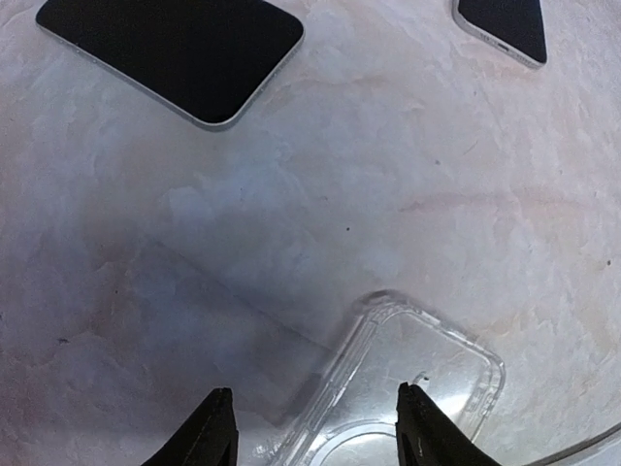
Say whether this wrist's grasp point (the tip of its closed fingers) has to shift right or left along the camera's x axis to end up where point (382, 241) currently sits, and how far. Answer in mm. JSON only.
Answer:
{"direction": "right", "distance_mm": 28}

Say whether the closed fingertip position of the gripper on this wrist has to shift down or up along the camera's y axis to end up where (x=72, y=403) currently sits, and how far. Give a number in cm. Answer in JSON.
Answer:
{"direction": "down", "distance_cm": 2.4}

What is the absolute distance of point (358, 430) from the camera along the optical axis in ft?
0.426

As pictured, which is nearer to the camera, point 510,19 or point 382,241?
point 382,241

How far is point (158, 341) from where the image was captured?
12.3cm

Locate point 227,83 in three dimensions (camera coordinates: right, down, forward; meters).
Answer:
(-0.035, -0.064, 0.132)

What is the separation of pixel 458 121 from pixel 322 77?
71 millimetres

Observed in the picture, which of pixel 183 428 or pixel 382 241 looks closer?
pixel 183 428

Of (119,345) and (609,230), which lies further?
(609,230)

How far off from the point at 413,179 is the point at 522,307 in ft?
0.284

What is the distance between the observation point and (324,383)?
130mm

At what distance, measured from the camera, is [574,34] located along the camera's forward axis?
191 millimetres

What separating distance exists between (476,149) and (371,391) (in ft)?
0.409

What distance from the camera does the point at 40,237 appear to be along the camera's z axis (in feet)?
0.392

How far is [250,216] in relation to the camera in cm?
13.5

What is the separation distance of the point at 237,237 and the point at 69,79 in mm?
121

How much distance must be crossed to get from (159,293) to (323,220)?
72mm

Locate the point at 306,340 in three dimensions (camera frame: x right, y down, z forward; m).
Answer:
(-0.002, 0.042, 0.132)

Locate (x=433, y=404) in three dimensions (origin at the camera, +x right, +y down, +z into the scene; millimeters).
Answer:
(32, 44, 78)

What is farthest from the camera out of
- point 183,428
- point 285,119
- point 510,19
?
point 510,19

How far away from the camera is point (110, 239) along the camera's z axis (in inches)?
4.91

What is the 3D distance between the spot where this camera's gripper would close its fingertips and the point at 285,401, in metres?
0.039

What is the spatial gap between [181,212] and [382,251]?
0.275 feet

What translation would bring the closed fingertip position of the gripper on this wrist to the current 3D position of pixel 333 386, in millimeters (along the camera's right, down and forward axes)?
(8, 12, 36)

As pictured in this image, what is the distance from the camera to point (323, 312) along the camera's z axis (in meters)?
0.134

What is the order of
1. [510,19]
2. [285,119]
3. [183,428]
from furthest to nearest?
[510,19] → [285,119] → [183,428]

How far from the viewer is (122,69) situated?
0.126 m
